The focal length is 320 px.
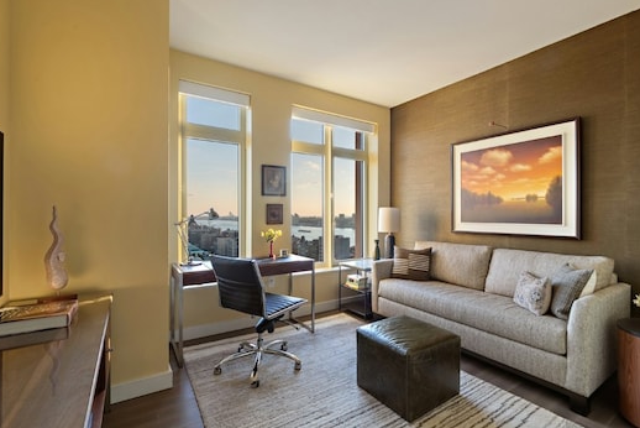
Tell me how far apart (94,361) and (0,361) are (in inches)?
12.8

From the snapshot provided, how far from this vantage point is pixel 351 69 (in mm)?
3546

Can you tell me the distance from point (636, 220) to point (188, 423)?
355 centimetres

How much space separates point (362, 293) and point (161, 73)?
3.34 meters

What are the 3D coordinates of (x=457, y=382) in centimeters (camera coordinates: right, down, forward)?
(96, 117, 214)

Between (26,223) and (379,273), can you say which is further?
(379,273)

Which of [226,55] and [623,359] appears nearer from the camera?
[623,359]

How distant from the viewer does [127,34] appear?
2259 mm

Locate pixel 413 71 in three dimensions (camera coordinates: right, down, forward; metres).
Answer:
(1.06, -1.60, 3.52)

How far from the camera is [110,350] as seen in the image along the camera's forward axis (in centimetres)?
202

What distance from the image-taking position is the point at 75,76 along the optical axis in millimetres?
2123

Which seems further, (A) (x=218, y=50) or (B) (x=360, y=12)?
(A) (x=218, y=50)

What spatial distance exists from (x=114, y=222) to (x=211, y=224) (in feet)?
4.28

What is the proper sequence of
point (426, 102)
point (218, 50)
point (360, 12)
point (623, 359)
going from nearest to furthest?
point (623, 359) < point (360, 12) < point (218, 50) < point (426, 102)

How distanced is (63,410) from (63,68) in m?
2.07

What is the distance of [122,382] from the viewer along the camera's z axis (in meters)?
2.22

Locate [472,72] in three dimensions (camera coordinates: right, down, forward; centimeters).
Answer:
(173, -159, 350)

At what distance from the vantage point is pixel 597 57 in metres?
2.58

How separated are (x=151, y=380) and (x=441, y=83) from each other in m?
4.15

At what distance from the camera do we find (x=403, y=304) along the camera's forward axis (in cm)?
326

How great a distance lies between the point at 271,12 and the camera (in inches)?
101

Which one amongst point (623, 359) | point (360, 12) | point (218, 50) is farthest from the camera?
point (218, 50)

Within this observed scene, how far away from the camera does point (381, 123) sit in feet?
15.3
